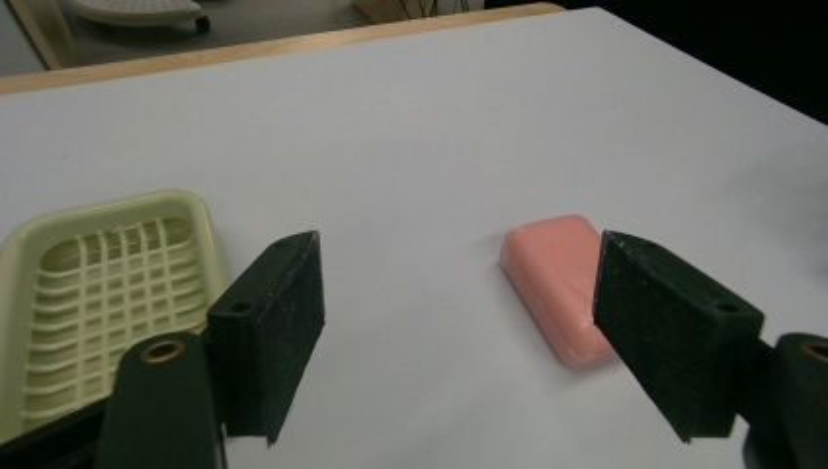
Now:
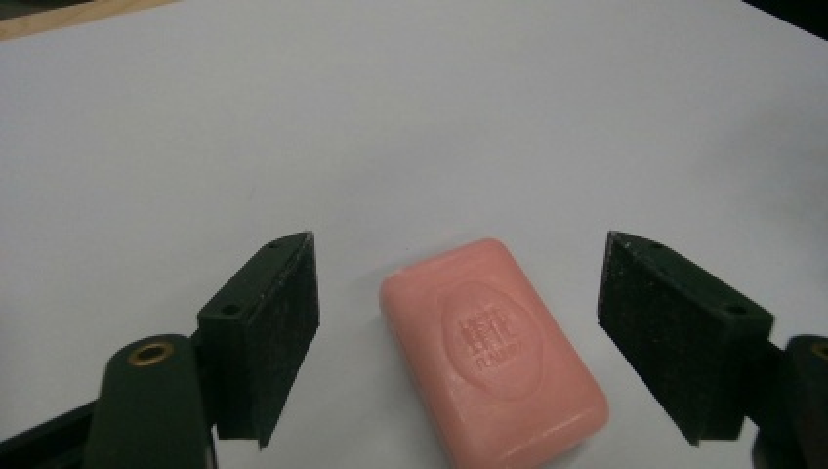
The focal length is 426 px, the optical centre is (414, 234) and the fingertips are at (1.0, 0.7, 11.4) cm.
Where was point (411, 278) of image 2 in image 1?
[527, 232]
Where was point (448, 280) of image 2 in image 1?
[551, 237]
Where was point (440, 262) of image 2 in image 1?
[545, 225]
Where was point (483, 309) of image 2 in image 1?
[575, 257]
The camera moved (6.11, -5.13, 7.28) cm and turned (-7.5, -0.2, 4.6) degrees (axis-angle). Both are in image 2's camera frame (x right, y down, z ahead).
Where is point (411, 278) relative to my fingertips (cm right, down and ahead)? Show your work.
Match in image 1: (527, 232)
Lens distortion: small
With the camera's turn undone = (527, 232) rotated by (7.5, 0.2, -4.6) degrees = (527, 167)
Shift in x = 527 − 411 = 116 px
Pixels from centre = 527 − 414 = 113 px
Depth = (focal length × move right − pixels from centre × move ahead) ÷ shift = (426 × 6.11 − 113 × 7.28) ÷ 116 = (2602.86 − 822.64) ÷ 116 = 1780.22 ÷ 116 = 15.3 cm
Right of the camera = (x − centre x) × depth ÷ focal length = (411 − 414) × 15.3 ÷ 426 = -0.1 cm
Down from the camera = (y − centre y) × depth ÷ focal length = (278 − 234) × 15.3 ÷ 426 = 1.6 cm
From the fingertips = (right, down, depth) − fingertips = (-0.1, 1.6, 15.3) − (1.0, 0.7, 11.4) = (-1.1, 0.9, 3.9) cm
Would the fingertips close on that exact spot? no
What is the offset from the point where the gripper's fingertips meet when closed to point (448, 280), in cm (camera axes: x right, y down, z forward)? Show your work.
Match in image 1: (551, 237)
Lens distortion: small
With the camera's turn undone = (551, 237) rotated by (7.5, 0.2, -4.6) degrees = (551, 170)
Shift in y = 170 − 280 = -110 px
Pixels from centre = 170 − 234 = -64 px
Depth = (focal length × move down − pixels from centre × move ahead) ÷ shift = (426 × (-5.13) − (-64) × 7.28) ÷ (-110) = (-2185.38 − (-465.92)) ÷ (-110) = -1719.46 ÷ (-110) = 15.6 cm
Right of the camera = (x − centre x) × depth ÷ focal length = (448 − 414) × 15.6 ÷ 426 = 1.2 cm
Down from the camera = (y − centre y) × depth ÷ focal length = (280 − 234) × 15.6 ÷ 426 = 1.7 cm
From the fingertips = (right, down, depth) − fingertips = (1.2, 1.7, 15.6) − (1.0, 0.7, 11.4) = (0.2, 1.0, 4.2) cm
Would the fingertips close on that exact spot? no
